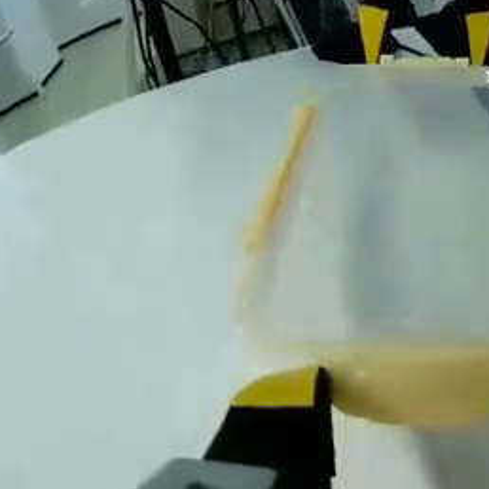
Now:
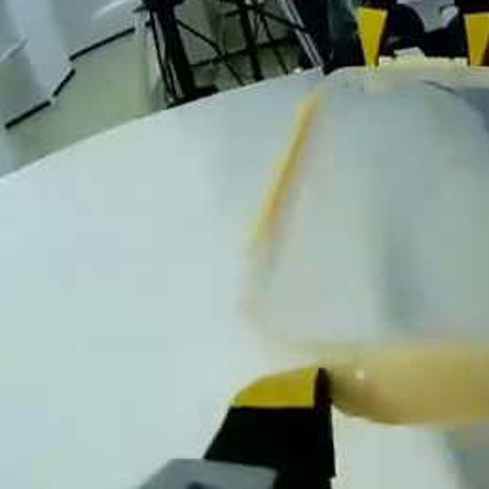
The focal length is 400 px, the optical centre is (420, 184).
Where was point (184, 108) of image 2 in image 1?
[170, 90]
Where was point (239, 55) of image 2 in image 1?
[228, 44]
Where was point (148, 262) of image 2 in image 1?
[123, 257]
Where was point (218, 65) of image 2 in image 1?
[208, 53]
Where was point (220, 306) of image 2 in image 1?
[199, 307]
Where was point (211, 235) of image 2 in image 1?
[190, 228]
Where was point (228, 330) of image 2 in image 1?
[207, 335]
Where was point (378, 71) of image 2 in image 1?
moved
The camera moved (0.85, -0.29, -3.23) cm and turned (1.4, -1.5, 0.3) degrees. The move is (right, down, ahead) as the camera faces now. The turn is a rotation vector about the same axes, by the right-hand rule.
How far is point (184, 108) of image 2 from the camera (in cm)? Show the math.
Same point in image 1: (170, 90)
Lens distortion: too large to triangulate
Depth ≈ 46.4 cm
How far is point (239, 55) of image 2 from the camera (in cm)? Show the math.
Same point in image 1: (228, 44)
Lens distortion: too large to triangulate
Depth ≈ 225.8 cm
